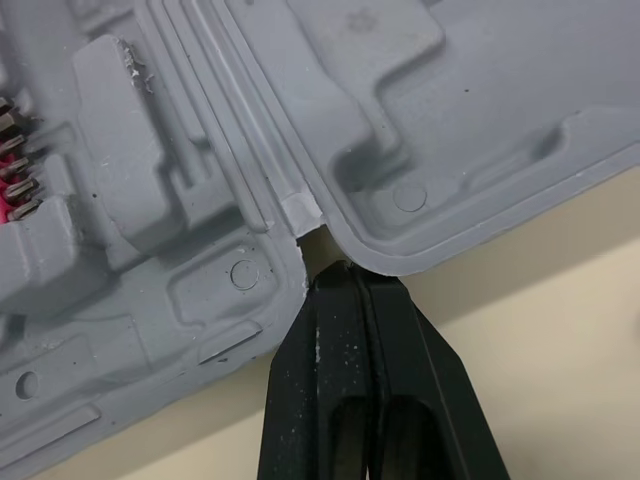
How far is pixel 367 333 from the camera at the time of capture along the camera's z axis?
0.232 ft

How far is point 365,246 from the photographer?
0.084m

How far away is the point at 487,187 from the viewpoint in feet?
0.288

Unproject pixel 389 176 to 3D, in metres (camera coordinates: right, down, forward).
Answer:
(0.017, -0.016, 0.098)

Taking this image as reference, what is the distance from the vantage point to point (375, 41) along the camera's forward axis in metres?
0.106

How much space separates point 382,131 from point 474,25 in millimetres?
40

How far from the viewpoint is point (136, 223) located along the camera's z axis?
9.8 centimetres

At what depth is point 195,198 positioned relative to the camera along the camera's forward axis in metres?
0.100

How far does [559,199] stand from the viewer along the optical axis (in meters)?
0.079

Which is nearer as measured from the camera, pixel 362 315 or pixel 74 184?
pixel 362 315

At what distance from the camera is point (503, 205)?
0.083 meters

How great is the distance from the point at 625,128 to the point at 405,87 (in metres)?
0.050

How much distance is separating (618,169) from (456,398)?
58 millimetres

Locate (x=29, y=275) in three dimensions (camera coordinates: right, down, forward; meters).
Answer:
(-0.075, 0.009, 0.099)

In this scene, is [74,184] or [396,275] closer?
[396,275]

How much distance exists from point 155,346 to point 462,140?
94 mm

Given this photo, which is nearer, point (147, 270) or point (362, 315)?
point (362, 315)

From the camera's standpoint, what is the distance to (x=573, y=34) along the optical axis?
9.9cm

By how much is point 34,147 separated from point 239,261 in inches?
2.96

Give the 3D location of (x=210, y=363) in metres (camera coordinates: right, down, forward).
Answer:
(-0.024, 0.026, 0.083)

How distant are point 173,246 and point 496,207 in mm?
79
